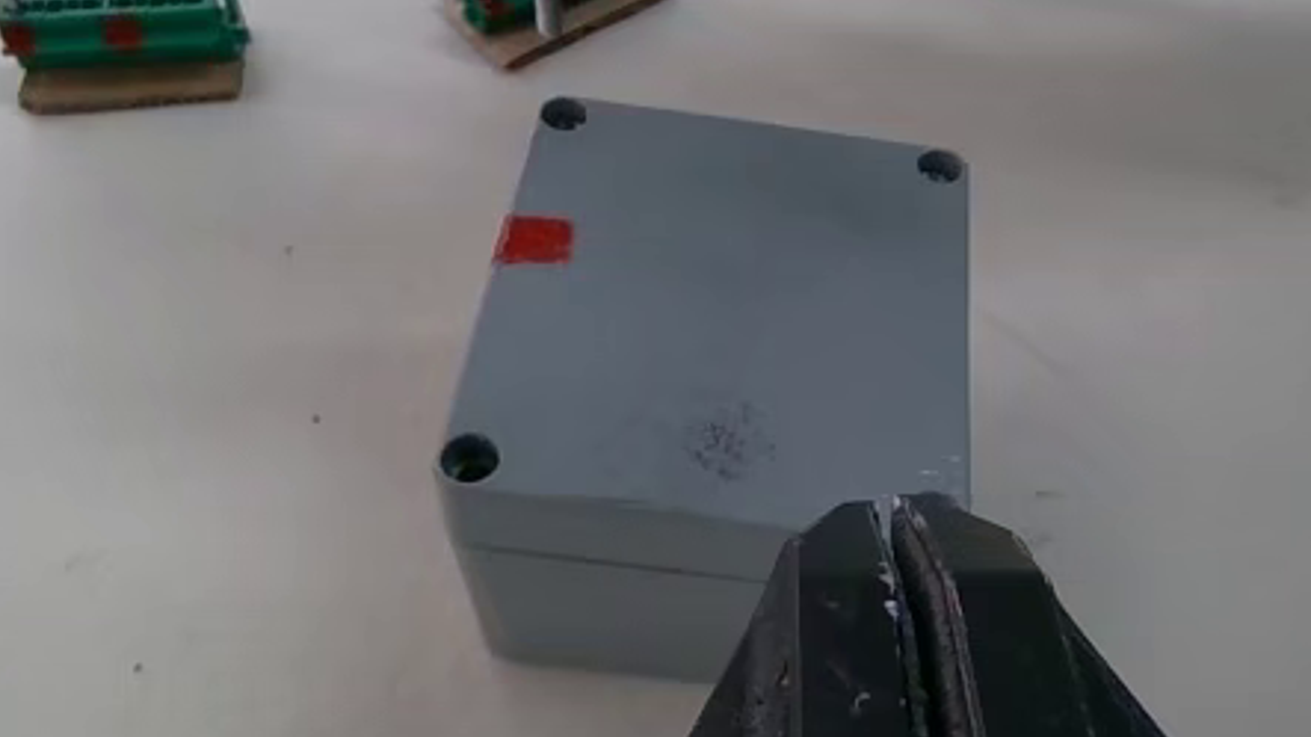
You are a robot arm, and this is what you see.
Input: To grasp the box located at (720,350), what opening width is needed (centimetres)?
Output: 6.8 cm
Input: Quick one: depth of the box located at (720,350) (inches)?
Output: 6.4 in
